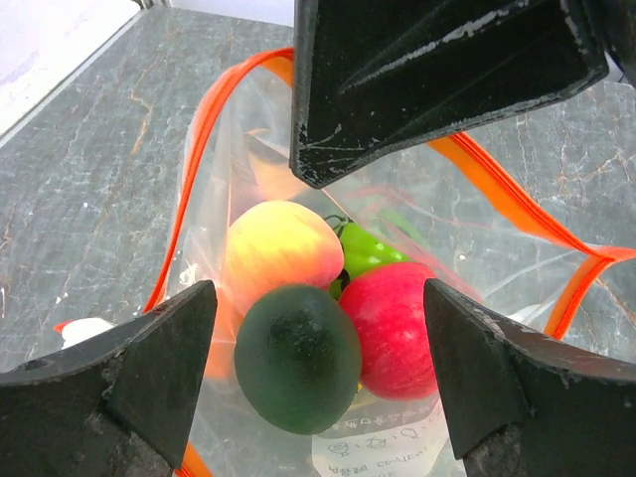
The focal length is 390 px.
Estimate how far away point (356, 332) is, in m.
0.187
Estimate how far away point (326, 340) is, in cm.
16.3
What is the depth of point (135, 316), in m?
0.345
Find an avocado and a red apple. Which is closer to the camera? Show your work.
Avocado: pixel (296, 352), depth ~ 15.8 cm
Red apple: pixel (383, 302), depth ~ 20.7 cm
Depths: 15.8 < 20.7
Answer: avocado
